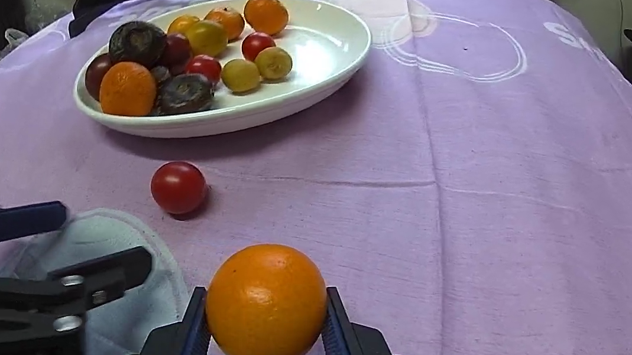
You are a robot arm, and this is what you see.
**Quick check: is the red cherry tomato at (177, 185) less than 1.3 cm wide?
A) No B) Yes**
A

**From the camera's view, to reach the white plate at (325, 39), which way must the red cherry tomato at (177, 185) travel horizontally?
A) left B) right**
B

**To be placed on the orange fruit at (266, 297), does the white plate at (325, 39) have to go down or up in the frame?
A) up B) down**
B

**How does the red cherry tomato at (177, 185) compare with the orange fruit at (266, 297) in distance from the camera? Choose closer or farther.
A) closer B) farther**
B

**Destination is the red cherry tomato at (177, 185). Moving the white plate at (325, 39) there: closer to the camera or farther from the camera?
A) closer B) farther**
A

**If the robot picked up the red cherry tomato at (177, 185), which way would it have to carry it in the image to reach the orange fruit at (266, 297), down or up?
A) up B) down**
B

